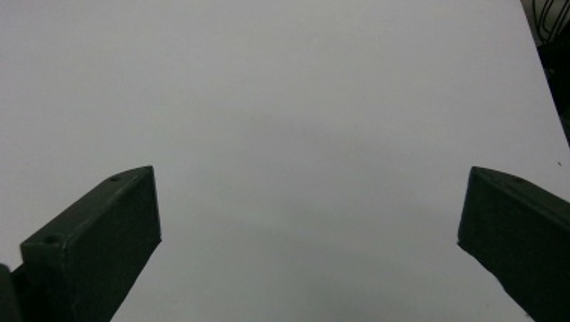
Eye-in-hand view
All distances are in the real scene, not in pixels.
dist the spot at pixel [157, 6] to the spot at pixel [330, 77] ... 15 cm
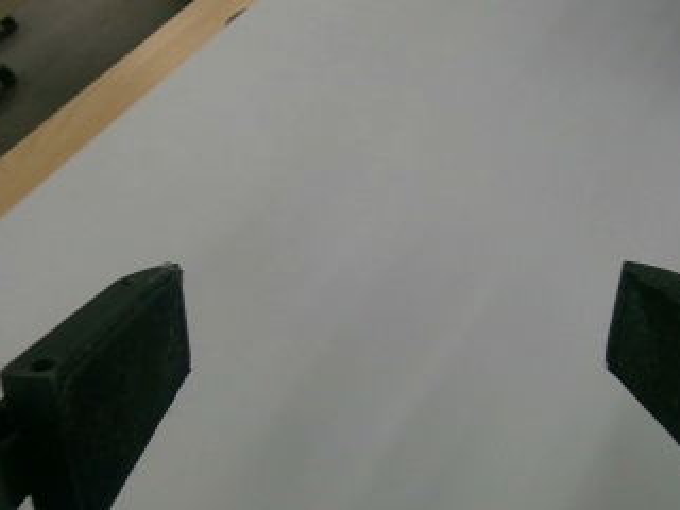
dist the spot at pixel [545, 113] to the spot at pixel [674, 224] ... 10 cm
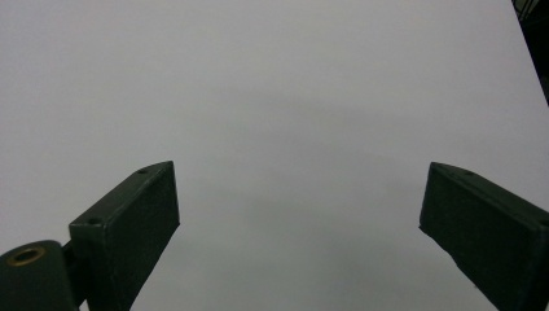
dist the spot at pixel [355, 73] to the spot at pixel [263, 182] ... 10 cm
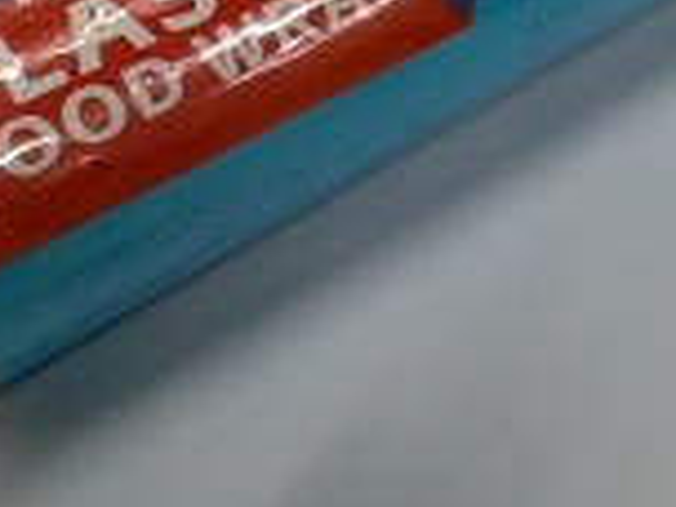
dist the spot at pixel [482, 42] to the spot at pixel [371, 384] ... 6 cm
